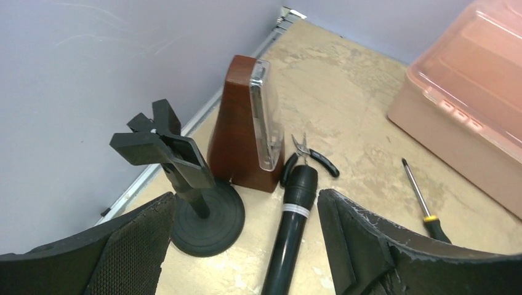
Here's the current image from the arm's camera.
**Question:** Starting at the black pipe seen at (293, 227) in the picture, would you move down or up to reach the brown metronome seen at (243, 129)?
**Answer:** up

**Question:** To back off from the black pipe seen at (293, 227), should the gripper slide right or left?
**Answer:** left

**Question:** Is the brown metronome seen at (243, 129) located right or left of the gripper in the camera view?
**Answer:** left

